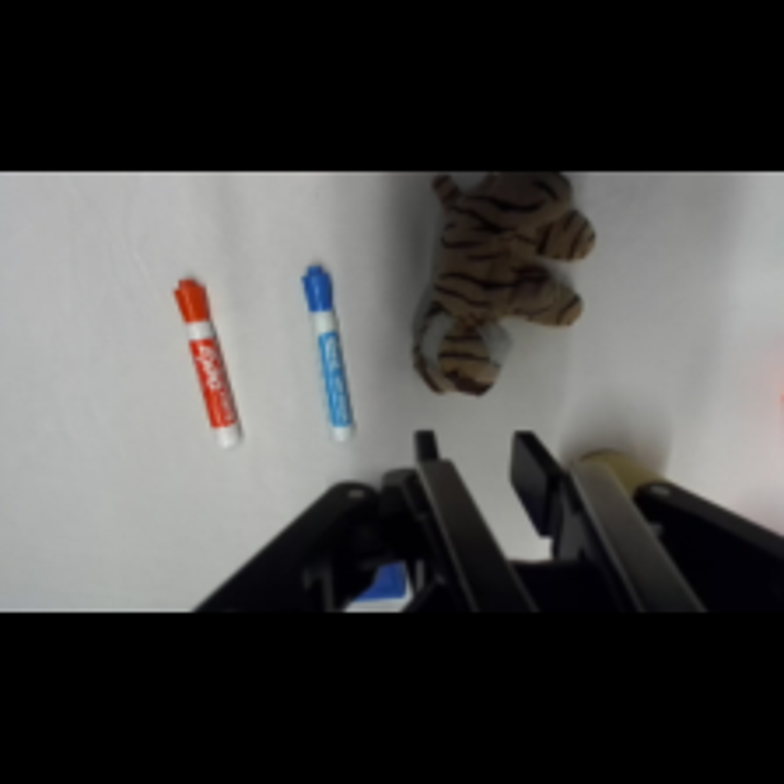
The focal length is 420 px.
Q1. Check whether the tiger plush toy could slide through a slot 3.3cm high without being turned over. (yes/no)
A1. no

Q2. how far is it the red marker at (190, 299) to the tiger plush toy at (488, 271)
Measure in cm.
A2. approx. 20.3cm

